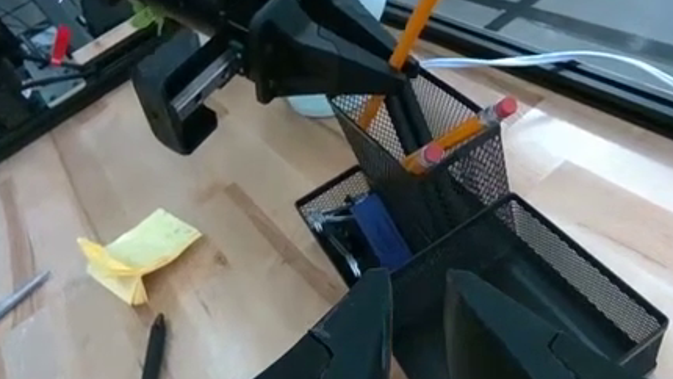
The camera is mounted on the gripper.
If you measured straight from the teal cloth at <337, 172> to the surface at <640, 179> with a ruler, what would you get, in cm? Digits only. can't see any teal cloth
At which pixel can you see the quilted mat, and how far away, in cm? no quilted mat in view
